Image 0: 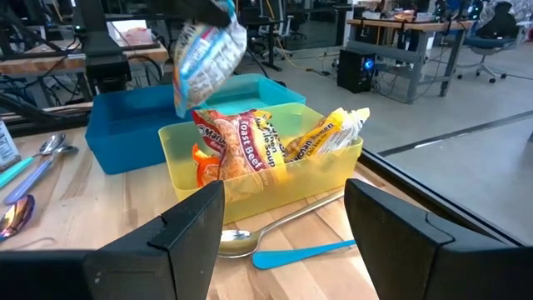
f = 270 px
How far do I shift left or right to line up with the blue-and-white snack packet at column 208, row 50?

75mm left

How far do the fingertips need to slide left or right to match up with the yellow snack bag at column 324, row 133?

62mm right

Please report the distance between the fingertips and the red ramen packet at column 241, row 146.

About 199mm

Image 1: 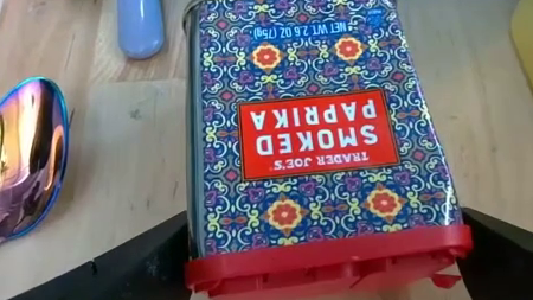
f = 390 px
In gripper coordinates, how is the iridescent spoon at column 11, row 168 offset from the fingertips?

100mm left, 13mm up, 15mm forward

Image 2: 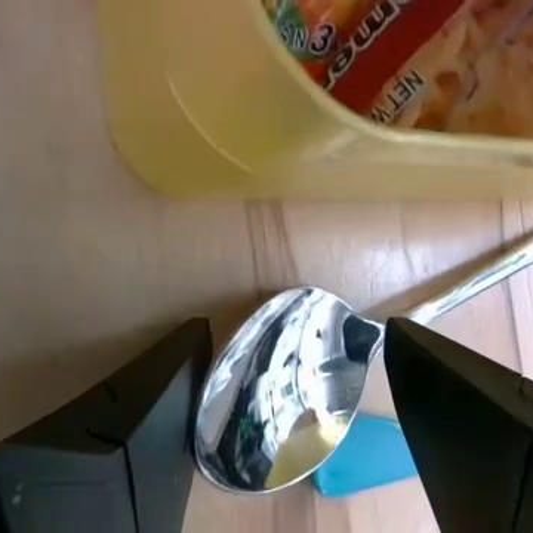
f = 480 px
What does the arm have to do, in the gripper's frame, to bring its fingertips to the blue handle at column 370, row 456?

17mm right, 32mm down, 1mm forward

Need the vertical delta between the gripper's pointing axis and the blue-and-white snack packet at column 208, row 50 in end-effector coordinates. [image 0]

52mm up

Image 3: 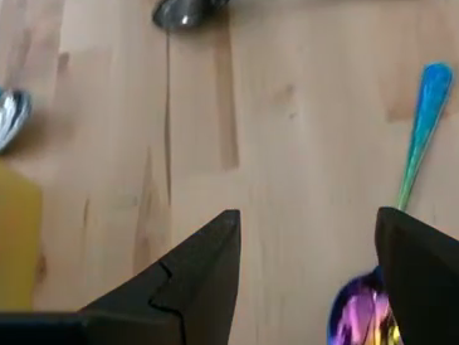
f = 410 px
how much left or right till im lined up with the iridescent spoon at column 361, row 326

30mm right

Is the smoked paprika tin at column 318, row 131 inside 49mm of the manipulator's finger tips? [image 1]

Yep

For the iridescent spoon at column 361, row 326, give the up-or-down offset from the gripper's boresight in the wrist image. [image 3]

80mm down

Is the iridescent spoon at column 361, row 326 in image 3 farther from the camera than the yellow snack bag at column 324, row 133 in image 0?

Nope

